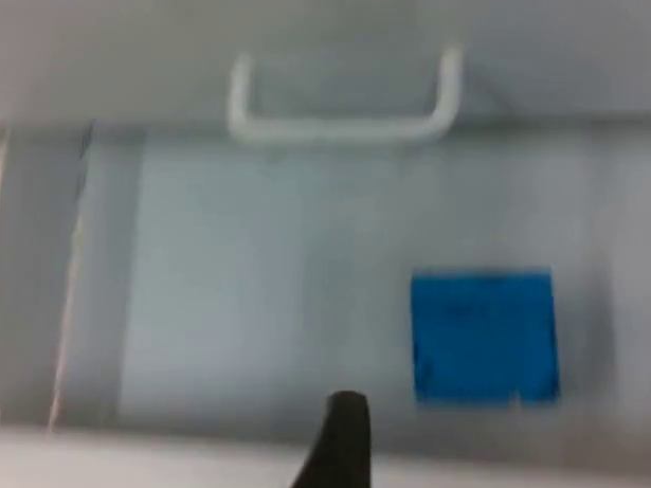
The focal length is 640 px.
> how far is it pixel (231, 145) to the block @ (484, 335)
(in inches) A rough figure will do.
7 in
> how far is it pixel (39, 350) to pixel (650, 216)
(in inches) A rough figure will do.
12 in
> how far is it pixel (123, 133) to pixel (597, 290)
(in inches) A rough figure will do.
9 in
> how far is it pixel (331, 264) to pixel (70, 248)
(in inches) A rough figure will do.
5 in
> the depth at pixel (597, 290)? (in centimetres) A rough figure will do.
29 cm
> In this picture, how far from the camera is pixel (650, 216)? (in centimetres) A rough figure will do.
29 cm
